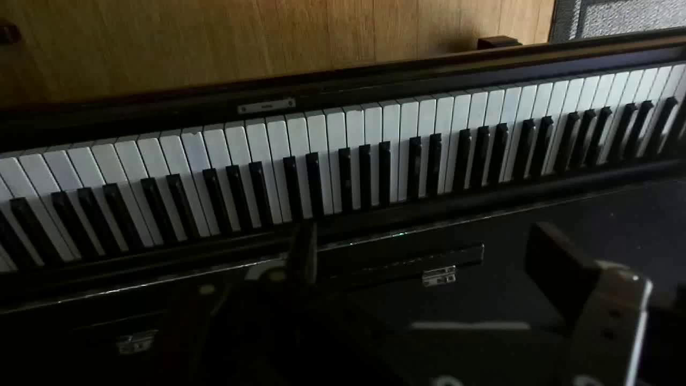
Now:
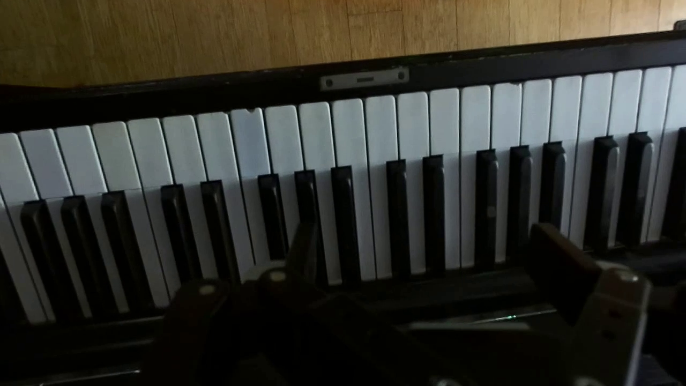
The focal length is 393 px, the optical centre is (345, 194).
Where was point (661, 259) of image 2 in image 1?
[447, 204]
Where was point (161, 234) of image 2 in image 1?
[143, 206]
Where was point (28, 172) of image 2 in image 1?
[51, 175]
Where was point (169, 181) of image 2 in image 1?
[145, 176]
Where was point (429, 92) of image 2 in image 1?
[306, 117]
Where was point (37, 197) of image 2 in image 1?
[59, 190]
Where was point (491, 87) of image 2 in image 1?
[344, 112]
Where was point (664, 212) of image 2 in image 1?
[453, 176]
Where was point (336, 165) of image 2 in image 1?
[252, 161]
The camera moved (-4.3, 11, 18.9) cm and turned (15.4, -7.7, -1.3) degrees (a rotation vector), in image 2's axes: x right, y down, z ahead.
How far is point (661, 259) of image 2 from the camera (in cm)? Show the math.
In image 1: (447, 204)
Lens distortion: small
Corrected for the turn = (447, 204) rotated by (-15.4, 7.7, 1.3) degrees = (511, 320)
Shift in x = 511 - 661 = -150 px
Pixels from centre = 511 - 345 = 166 px
Depth = (focal length × move right - pixels from centre × move ahead) / shift = (393 × (-4.3) - 166 × 18.9) / (-150) = (-1689.9 - 3137.4) / (-150) = -4827.3 / (-150) = 32.2 cm
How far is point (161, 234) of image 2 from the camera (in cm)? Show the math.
In image 1: (143, 206)
Lens distortion: small
Corrected for the turn = (143, 206) rotated by (-15.4, 7.7, 1.3) degrees = (198, 307)
Shift in y = 307 - 234 = 73 px
Pixels from centre = 307 - 194 = 113 px
Depth = (focal length × move down - pixels from centre × move ahead) / shift = (393 × 11 - 113 × 18.9) / 73 = (4323 - 2135.7) / 73 = 2187.3 / 73 = 30.0 cm
